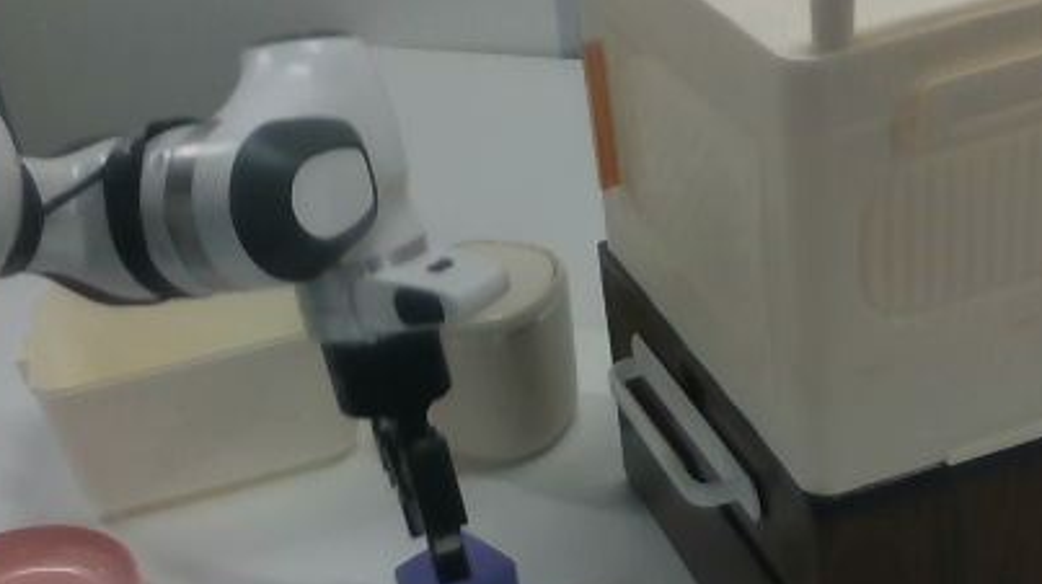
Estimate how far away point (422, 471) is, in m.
0.94
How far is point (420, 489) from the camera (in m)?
0.94
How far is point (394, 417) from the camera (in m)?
0.96
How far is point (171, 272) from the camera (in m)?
0.86
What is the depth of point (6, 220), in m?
0.67
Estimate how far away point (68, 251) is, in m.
0.86
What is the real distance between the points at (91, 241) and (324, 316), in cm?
14.3
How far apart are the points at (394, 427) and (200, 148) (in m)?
0.22
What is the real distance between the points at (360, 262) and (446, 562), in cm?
19.4
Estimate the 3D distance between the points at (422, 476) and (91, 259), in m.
0.23
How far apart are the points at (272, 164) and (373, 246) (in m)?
0.11
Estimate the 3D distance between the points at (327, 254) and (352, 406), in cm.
13.3
